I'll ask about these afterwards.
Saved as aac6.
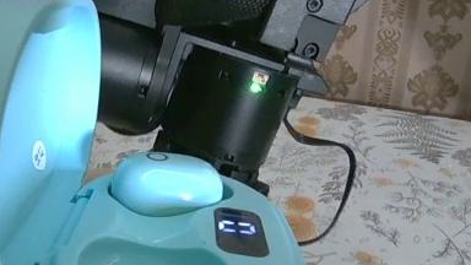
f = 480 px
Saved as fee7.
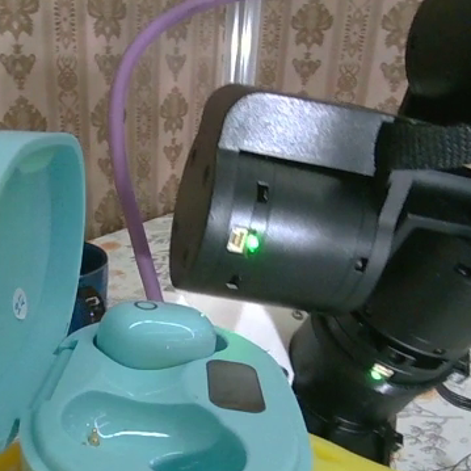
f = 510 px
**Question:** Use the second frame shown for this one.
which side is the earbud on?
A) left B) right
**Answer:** A

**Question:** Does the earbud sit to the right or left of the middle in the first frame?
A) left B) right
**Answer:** A

